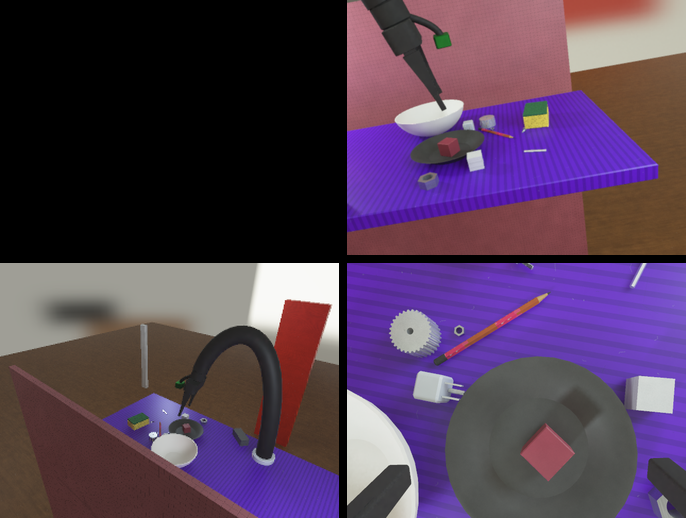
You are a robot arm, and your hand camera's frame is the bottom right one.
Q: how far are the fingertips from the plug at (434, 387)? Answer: 13.2 cm
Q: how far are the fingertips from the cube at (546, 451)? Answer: 8.9 cm
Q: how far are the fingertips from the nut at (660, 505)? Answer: 16.1 cm
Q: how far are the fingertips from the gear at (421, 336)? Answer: 16.9 cm
